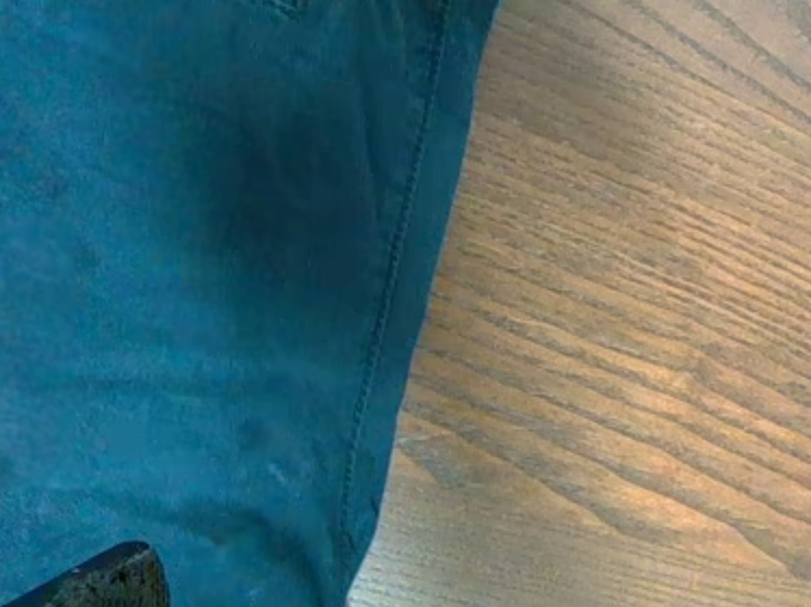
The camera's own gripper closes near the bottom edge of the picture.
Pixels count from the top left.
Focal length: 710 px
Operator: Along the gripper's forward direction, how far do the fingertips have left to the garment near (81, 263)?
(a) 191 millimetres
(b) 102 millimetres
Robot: b
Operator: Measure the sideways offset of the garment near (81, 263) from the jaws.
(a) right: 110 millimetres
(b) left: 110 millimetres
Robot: b
